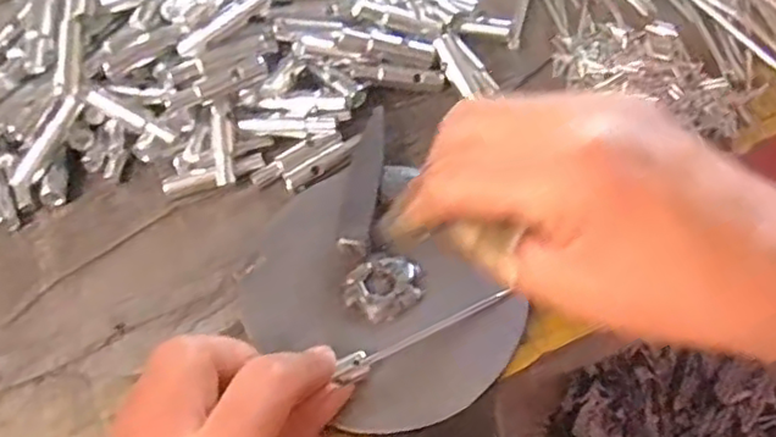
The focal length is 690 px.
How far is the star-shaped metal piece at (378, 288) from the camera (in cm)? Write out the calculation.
Edge pixels: (342, 290), (423, 290)
Real span ≈ 3.7 cm
Apparent span = 423 − 342 = 81 px
Distance = focal length × real span ÷ apparent span = 690 × 3.7 ÷ 81 = 31.5 cm
